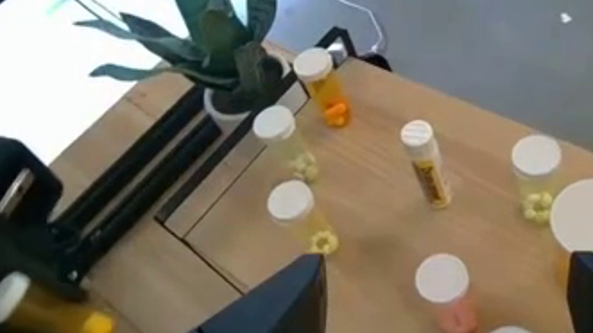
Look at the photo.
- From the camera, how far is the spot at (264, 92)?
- The spot at (264, 92) sits about 60.6 cm away.
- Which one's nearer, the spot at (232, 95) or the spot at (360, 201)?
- The spot at (360, 201), by the look of it.
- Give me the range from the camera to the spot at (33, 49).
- About 263.5 cm from the camera.
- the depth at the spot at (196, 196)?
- The depth is 45.2 cm.
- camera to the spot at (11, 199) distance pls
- About 39.9 cm.
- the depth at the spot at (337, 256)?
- Approximately 37.8 cm.
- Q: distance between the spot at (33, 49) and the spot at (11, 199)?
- They're about 246.1 cm apart.
